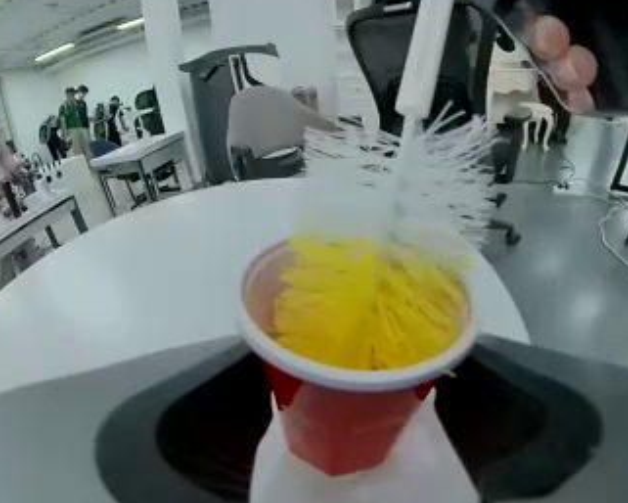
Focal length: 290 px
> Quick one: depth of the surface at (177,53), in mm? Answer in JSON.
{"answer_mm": 2056}
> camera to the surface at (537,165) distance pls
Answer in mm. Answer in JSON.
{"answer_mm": 1888}
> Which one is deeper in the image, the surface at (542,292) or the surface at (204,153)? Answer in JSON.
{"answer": "surface at (204,153)"}
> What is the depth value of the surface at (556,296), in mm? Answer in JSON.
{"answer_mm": 952}
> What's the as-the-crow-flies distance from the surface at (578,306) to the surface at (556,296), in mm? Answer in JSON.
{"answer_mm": 93}
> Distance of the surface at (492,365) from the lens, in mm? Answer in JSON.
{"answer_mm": 73}
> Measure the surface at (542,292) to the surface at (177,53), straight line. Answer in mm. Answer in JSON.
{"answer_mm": 2984}
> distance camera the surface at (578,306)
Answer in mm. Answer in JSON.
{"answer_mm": 888}
